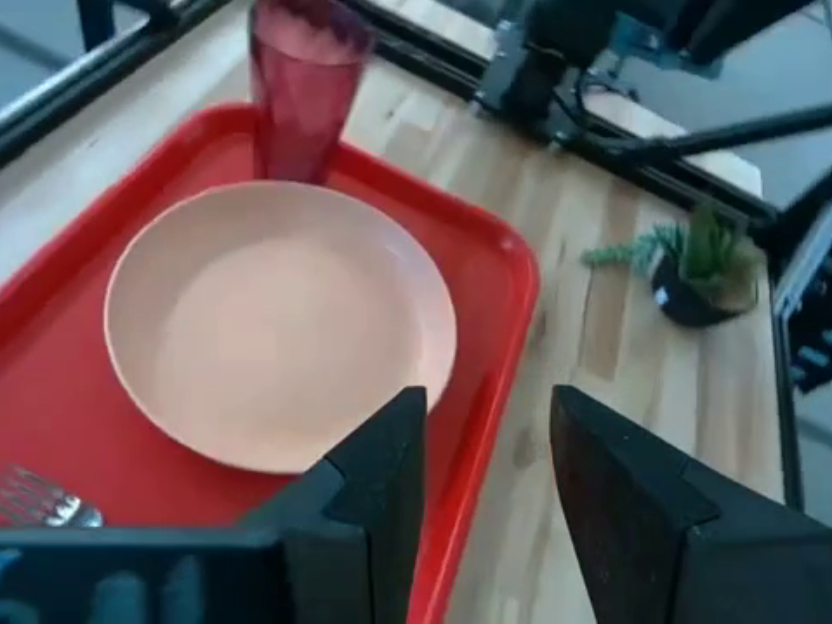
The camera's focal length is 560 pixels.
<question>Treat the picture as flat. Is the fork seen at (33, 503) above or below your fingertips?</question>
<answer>below</answer>
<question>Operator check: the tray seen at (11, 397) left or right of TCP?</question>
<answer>left</answer>
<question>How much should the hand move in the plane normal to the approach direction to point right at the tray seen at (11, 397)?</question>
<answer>288 millimeters to the left; 115 millimeters down</answer>
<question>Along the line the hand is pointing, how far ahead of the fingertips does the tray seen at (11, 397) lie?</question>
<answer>220 millimeters</answer>
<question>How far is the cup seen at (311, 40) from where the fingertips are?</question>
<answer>418 millimeters</answer>
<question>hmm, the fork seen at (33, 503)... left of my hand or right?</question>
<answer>left</answer>
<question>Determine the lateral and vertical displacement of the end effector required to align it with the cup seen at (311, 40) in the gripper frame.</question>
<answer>115 millimeters to the left; 108 millimeters up</answer>
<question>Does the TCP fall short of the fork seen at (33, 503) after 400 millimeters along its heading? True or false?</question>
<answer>false</answer>
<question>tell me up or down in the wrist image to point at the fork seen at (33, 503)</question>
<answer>down</answer>
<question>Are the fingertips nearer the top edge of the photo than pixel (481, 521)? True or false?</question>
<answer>true</answer>
